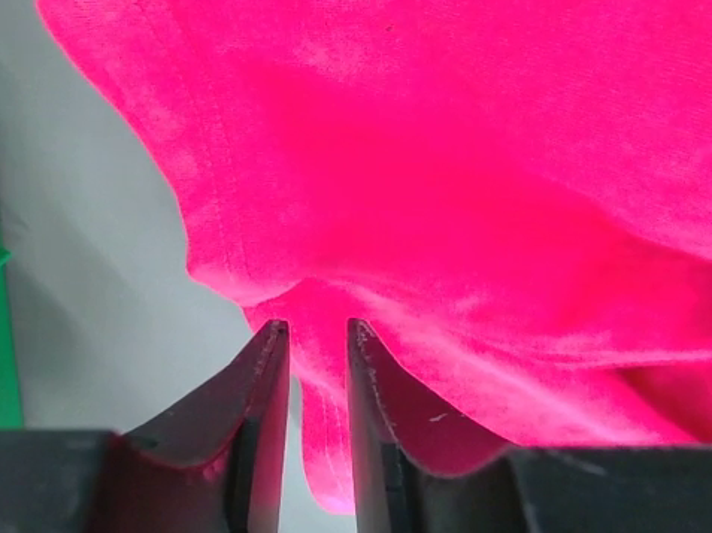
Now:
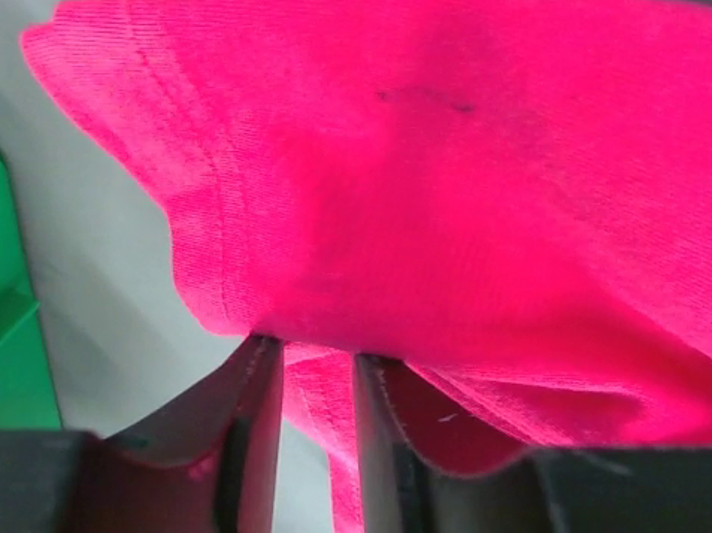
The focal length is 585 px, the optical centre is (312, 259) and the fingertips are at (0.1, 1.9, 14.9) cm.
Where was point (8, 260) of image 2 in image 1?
out of view
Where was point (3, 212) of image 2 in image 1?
out of view
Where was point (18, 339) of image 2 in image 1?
out of view
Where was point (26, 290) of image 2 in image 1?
out of view
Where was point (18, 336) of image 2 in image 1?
out of view
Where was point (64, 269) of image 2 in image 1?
[33, 223]
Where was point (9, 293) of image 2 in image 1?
out of view
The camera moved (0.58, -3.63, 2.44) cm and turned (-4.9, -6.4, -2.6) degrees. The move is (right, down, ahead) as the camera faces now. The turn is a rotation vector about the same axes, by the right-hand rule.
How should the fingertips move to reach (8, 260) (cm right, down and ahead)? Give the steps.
In image 1: out of view, so can't triangulate
Depth by eye ≈ 17.0 cm
Right of the camera = (x - centre x) × depth / focal length = (8 - 312) × 17.0 / 585 = -8.8 cm
Down from the camera = (y - centre y) × depth / focal length = (260 - 259) × 17.0 / 585 = 0.0 cm
From the fingertips = (right, down, depth) - fingertips = (-8.8, 0.0, 17.0) - (0.1, 1.9, 14.9) = (-8.9, -1.9, 2.1) cm
If I closed now, would that point be between the fingertips? no
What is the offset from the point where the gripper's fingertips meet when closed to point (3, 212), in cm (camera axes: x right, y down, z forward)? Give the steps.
In image 1: out of view, so can't triangulate
Depth by eye ≈ 15.9 cm
Right of the camera = (x - centre x) × depth / focal length = (3 - 312) × 15.9 / 585 = -8.4 cm
Down from the camera = (y - centre y) × depth / focal length = (212 - 259) × 15.9 / 585 = -1.3 cm
From the fingertips = (right, down, depth) - fingertips = (-8.4, -1.3, 15.9) - (0.1, 1.9, 14.9) = (-8.5, -3.2, 1.0) cm
If I closed now, would that point be between the fingertips? no
